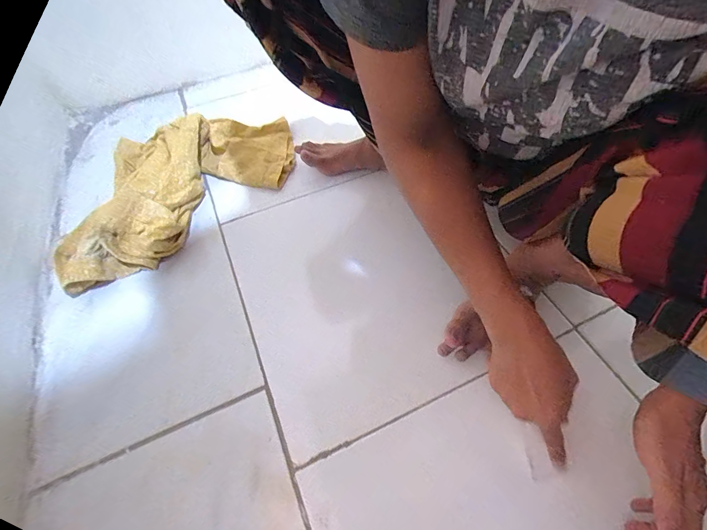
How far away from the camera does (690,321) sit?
7.06 inches

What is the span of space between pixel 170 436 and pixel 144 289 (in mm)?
235

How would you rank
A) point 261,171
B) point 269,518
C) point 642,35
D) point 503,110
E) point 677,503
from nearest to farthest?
point 642,35
point 503,110
point 677,503
point 269,518
point 261,171

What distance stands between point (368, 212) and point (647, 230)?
59.1cm

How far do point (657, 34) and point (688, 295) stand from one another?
0.12 meters

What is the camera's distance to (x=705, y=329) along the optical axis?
174 mm

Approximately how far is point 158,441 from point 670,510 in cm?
50.0

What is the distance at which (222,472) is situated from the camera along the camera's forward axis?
0.39 meters

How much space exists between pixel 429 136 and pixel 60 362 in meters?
0.56

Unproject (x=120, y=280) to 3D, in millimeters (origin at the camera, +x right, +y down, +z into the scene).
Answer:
(-364, 25, 530)

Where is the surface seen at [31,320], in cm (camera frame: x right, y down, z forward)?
(-45.3, 7.8, 47.8)

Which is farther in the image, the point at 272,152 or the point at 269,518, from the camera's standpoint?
the point at 272,152

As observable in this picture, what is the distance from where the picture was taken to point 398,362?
0.79 m

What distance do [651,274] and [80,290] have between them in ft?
2.13

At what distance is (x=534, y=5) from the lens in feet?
0.55

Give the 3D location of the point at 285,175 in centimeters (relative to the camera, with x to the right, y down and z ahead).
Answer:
(-12.9, -17.0, 64.3)

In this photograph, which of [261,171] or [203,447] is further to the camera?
[261,171]

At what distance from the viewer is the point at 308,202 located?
64.8cm

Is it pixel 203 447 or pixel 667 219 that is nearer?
pixel 667 219

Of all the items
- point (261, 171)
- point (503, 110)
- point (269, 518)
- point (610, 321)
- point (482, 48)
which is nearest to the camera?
point (482, 48)

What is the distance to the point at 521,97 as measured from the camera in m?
0.23

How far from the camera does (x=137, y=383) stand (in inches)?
17.83

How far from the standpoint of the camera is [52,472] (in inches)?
15.18
